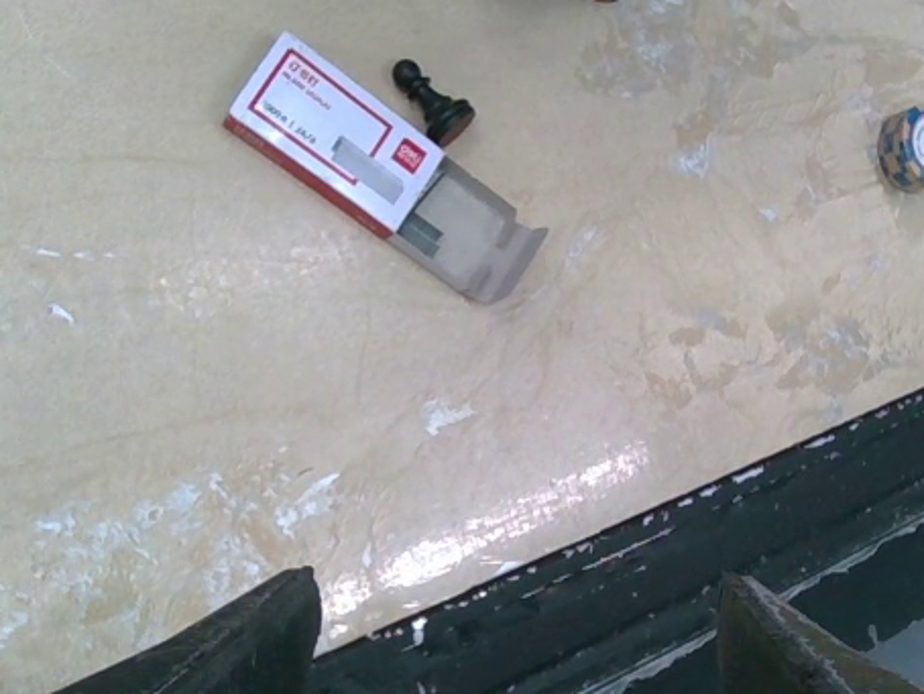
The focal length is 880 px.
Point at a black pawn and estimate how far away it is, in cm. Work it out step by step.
Position in the image: (446, 110)
Endpoints: (394, 65), (461, 131)
Span in the image = √((461 - 394)² + (131 - 65)²) = 94 px
Real span ≈ 3.5 cm
Distance = focal length · real span / span in the image = 880 · 3.5 / 94 = 32.8 cm
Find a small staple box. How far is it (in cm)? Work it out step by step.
Position in the image: (302, 114)
Endpoints: (253, 77), (523, 269)
Span in the image = √((523 - 253)² + (269 - 77)²) = 331 px
Real span ≈ 11.9 cm
Distance = focal length · real span / span in the image = 880 · 11.9 / 331 = 31.6 cm
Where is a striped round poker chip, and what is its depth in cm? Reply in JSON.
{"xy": [920, 135], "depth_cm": 42.9}
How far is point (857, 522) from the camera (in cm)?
43.5
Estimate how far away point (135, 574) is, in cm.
29.7
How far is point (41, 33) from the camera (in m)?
0.277
